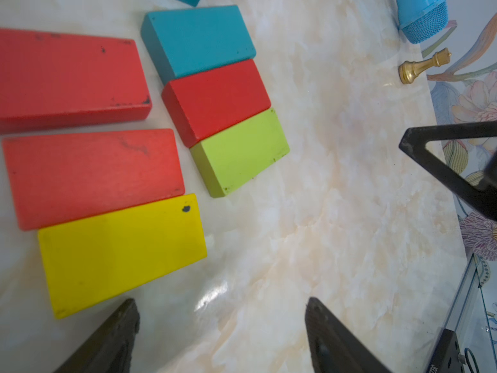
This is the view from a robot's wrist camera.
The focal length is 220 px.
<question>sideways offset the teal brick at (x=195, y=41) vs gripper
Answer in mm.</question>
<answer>Left: 14 millimeters</answer>
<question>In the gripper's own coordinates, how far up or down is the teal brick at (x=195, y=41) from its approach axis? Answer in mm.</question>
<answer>Up: 101 millimeters</answer>
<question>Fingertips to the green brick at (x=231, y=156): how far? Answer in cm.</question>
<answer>7.0 centimeters</answer>
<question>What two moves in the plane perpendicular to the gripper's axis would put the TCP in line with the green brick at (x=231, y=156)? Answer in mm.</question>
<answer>Right: 4 millimeters, up: 50 millimeters</answer>
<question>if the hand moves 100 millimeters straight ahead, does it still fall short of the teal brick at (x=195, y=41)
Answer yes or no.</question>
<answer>No</answer>
